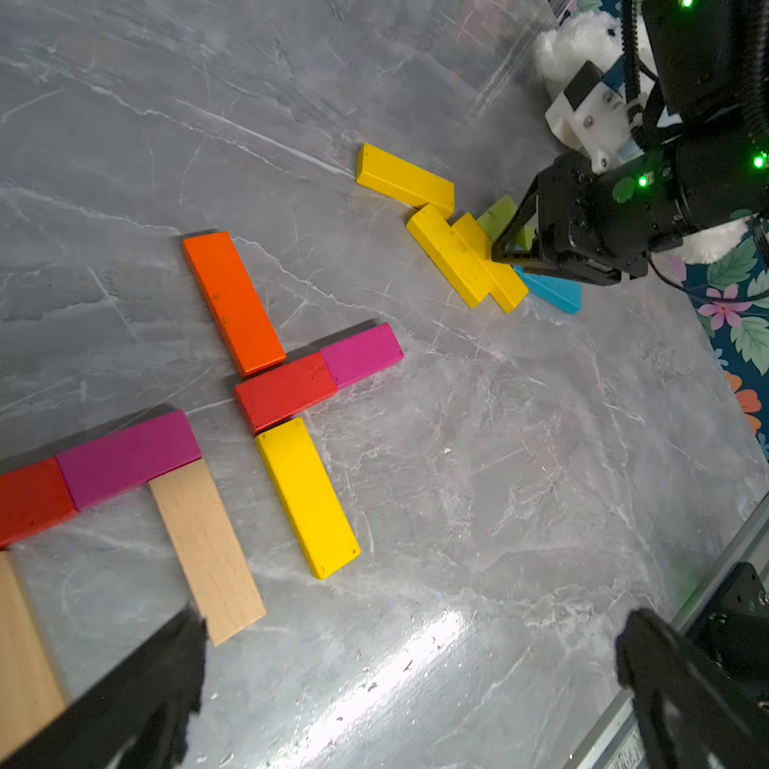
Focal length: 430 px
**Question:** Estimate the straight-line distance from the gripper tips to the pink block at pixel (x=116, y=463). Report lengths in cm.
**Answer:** 20.7 centimeters

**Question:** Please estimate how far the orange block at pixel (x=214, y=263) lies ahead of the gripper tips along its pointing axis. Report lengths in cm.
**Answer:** 22.0 centimeters

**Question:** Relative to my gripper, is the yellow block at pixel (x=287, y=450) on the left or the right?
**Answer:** left

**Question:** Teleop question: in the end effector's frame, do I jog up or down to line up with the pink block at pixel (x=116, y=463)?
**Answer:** down

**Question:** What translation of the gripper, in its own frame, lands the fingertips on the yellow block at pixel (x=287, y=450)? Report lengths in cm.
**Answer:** left 8.4 centimeters, down 6.6 centimeters and forward 16.0 centimeters

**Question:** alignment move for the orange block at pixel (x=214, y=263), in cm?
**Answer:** left 13.5 centimeters and up 2.9 centimeters

